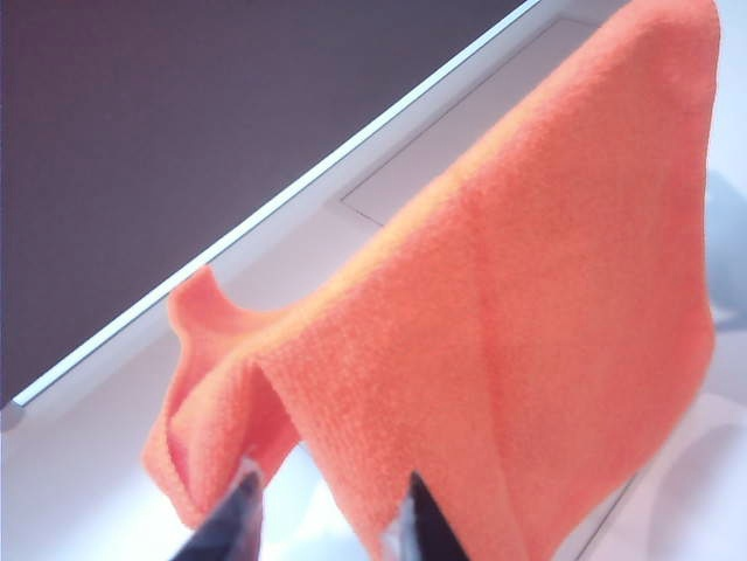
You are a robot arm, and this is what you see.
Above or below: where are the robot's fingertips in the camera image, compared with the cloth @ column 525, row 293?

below

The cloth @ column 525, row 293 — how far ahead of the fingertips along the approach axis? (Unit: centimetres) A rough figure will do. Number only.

10

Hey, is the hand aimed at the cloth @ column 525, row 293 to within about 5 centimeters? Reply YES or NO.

NO

